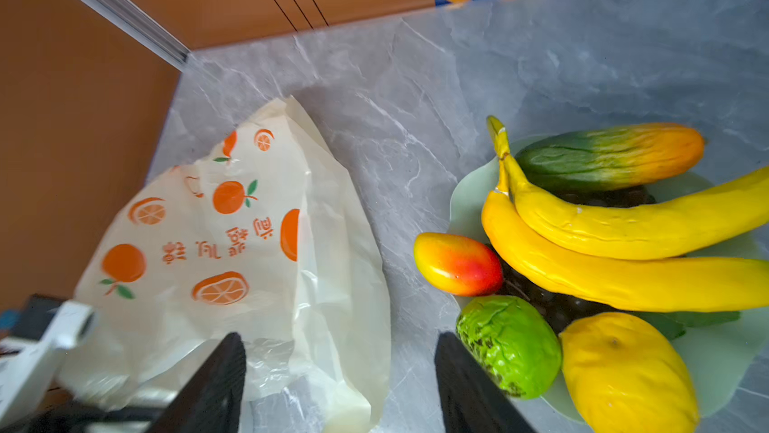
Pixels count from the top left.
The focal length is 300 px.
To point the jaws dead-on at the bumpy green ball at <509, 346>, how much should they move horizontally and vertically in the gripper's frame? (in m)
right 0.118 m / down 0.114 m
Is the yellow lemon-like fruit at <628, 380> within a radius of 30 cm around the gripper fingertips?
yep
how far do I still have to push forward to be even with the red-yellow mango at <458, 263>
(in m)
0.148 m
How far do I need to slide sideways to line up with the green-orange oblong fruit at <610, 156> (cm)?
right 21.2 cm
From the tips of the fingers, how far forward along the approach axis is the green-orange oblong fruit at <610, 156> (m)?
0.164 m
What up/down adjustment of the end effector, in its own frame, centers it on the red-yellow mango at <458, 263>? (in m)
down 0.097 m
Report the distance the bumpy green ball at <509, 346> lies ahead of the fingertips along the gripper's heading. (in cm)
8.5 cm
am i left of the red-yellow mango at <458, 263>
yep
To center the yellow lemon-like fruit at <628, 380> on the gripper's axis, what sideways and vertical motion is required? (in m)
right 0.175 m / down 0.102 m
